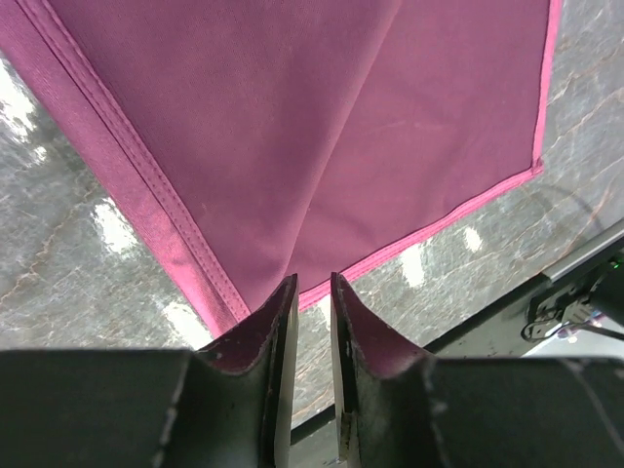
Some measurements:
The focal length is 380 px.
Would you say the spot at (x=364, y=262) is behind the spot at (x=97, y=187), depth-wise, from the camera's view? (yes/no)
yes
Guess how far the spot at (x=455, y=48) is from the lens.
It's roughly 7.5 in from the lens.
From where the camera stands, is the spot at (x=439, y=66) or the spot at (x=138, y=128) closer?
The spot at (x=138, y=128) is closer.
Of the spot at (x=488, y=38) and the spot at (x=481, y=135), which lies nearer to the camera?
Closer: the spot at (x=488, y=38)
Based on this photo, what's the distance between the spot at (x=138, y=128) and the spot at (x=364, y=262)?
I'd say 5.7 in.
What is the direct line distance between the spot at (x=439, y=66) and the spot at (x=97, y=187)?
Looks like 6.6 in.
